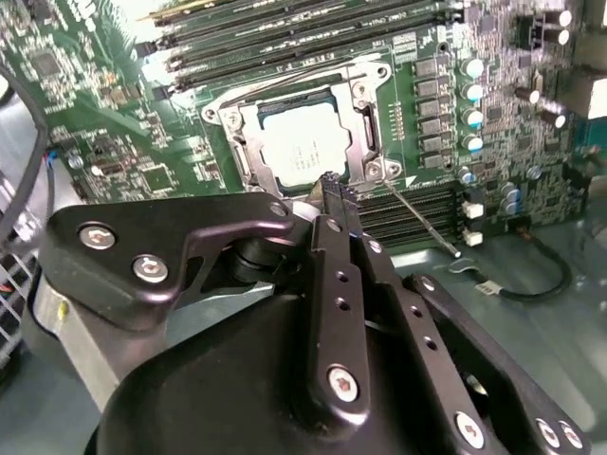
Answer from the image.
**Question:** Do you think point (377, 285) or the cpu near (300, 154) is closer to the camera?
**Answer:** Point (377, 285).

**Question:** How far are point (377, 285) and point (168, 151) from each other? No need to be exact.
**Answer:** 163 mm.

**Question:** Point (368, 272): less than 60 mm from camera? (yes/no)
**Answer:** No.

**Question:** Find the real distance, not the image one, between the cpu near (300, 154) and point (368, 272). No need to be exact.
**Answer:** 117 mm.

